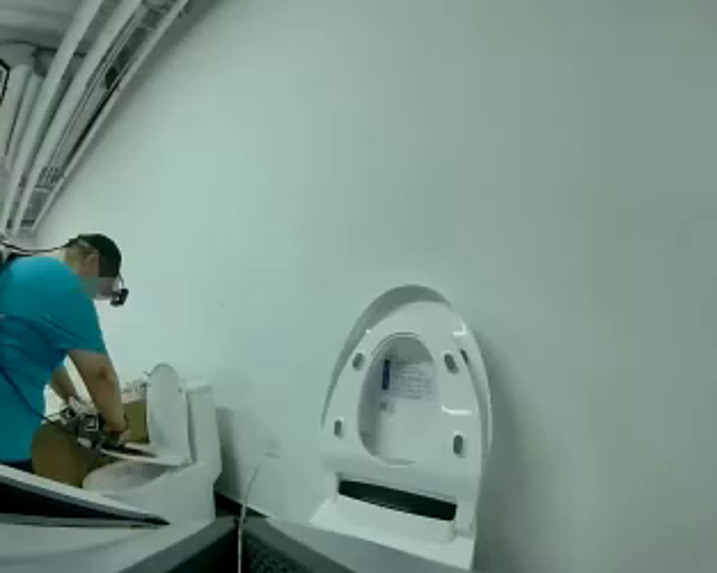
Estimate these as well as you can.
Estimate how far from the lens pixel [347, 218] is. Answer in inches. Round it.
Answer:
That's 44 in.
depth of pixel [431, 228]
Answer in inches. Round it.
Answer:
38 in from the camera.
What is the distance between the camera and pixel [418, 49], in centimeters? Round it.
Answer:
It's 100 cm away.
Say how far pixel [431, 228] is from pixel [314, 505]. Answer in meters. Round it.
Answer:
Close to 1.02 m.
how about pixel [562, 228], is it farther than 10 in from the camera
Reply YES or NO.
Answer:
YES.
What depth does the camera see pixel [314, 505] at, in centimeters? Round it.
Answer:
Around 113 cm.
